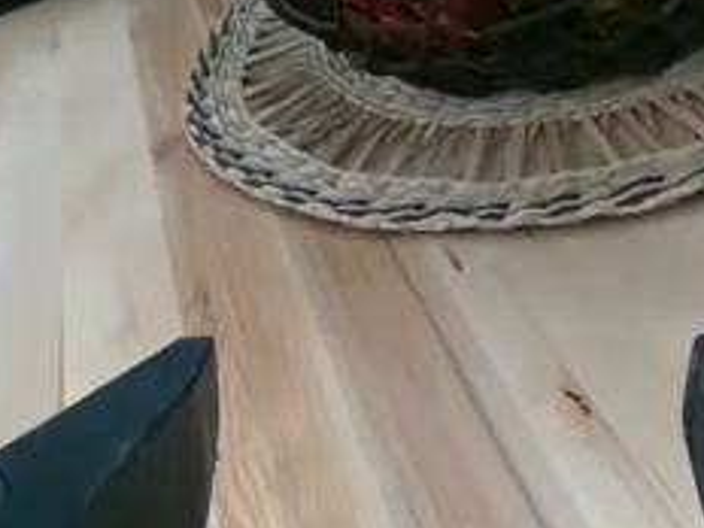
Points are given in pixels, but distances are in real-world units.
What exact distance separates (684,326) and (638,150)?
8.4cm

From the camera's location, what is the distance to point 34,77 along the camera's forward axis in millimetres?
579

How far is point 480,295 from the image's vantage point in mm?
315

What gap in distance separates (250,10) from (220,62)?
0.177ft

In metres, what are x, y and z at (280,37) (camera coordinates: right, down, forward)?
(-0.036, -0.115, 0.495)

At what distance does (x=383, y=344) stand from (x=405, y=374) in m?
0.016

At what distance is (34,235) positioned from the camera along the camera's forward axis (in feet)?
1.391

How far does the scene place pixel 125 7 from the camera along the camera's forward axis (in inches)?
24.75

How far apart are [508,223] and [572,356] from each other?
0.210 ft

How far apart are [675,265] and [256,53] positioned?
0.262 metres

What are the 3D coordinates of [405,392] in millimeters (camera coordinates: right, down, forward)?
(16, 37, 291)

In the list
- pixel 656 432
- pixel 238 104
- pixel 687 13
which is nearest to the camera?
pixel 656 432

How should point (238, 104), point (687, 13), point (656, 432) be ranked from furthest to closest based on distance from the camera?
point (238, 104) > point (687, 13) > point (656, 432)

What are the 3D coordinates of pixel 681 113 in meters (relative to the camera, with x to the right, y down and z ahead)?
(0.118, -0.054, 0.348)

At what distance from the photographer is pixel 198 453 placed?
0.097 metres

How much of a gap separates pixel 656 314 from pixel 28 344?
222mm

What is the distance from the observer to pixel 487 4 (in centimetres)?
33.6

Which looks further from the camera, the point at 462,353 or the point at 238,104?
the point at 238,104

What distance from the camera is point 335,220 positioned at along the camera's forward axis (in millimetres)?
363

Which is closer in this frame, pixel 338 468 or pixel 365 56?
pixel 338 468

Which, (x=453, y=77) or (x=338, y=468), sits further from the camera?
(x=453, y=77)

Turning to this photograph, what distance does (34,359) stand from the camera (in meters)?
0.357

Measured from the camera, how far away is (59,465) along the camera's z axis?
0.243 ft
